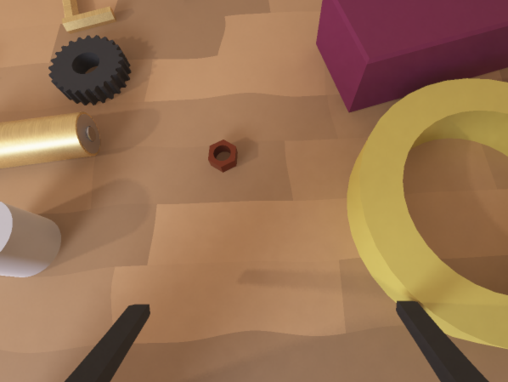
Prompt: Give the along-axis distance from the fingertip plane to the battery at x=47, y=139. (Unit: centimeters)
Response: roughly 4.2 centimeters

Prompt: Hey, is the roll of tape at x=394, y=231 within 10 centimeters of your fingertips right now?
Response: yes

Prompt: Is the nut at x=220, y=149 right of the gripper or left of it?
Response: left

Prompt: What move do the gripper fingers need, in their own frame, to reach the cap at x=26, y=242? (Unit: centimeters)
Response: 9.6 centimeters left, then 1.8 centimeters up, then 1.7 centimeters forward

Prompt: If I wanted my jaws lined up with the hex key at x=84, y=19, how far would I slide sideways? (Unit: centimeters)
Response: 10.9 centimeters left

Prompt: Do we move right or left to line up with the gear at x=85, y=60?
Response: left

